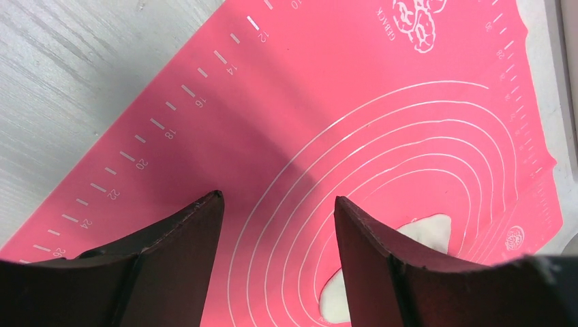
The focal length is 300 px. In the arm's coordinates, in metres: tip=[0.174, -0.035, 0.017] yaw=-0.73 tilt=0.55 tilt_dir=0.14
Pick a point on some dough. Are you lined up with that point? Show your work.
Dough: pixel (428, 231)
Where the gripper would land: (268, 187)
Error right in the picture ≈ 0.129 m
Error up in the picture ≈ -0.067 m
Picture right, in the arm's axes = (cos(yaw), sin(yaw)) = (cos(-0.73), sin(-0.73)) = (0.745, -0.667)
Picture up, in the arm's axes = (-sin(yaw), cos(yaw)) = (0.667, 0.745)
Move = error right · picture right + error up · picture up = 0.129 · (0.745, -0.667) + (-0.067) · (0.667, 0.745) = (0.051, -0.136) m
Target = tip + move = (0.174, -0.035) + (0.051, -0.136) = (0.225, -0.171) m
Length of the move = √(0.051² + (-0.136)²) = 0.145 m
Lined up (within 0.02 m)? 0.145 ≥ 0.02, so no
